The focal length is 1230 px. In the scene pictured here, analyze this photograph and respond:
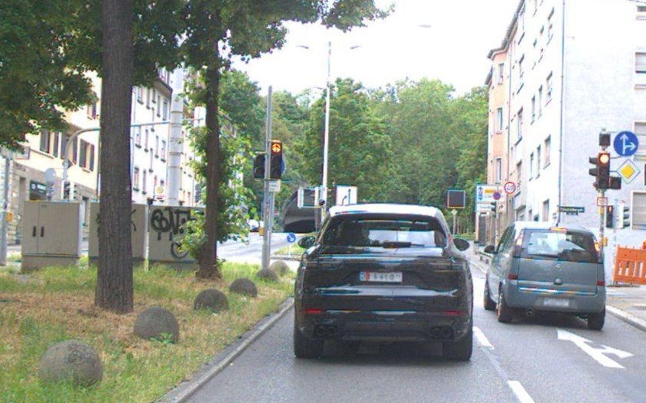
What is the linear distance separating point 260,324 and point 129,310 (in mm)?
2234

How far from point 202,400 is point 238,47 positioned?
1130cm

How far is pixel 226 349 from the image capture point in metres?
13.6

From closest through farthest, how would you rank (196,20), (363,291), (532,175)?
(363,291), (196,20), (532,175)

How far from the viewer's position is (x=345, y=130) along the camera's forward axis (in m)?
74.2

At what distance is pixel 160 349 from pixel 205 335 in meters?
1.71

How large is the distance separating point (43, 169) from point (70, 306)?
51193mm

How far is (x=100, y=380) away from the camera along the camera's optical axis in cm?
958

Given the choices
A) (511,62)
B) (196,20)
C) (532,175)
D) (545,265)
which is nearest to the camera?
(545,265)

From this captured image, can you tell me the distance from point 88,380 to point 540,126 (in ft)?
164

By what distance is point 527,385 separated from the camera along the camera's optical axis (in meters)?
11.7

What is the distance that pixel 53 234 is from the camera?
84.3ft

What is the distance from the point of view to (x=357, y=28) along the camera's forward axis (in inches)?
849

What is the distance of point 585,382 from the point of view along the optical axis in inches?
487

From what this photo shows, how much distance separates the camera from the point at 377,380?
11.7m

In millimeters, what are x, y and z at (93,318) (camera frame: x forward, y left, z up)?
(14179, 2574, -1262)

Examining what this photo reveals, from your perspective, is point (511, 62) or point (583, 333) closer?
point (583, 333)

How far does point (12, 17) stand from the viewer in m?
15.2

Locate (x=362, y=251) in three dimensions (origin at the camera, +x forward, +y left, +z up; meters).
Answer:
(12.95, -0.42, -0.50)

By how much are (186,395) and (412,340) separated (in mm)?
3487

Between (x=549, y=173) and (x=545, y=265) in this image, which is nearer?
(x=545, y=265)

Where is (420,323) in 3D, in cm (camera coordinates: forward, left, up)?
(1273, -101, -120)

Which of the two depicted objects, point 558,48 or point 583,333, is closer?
point 583,333
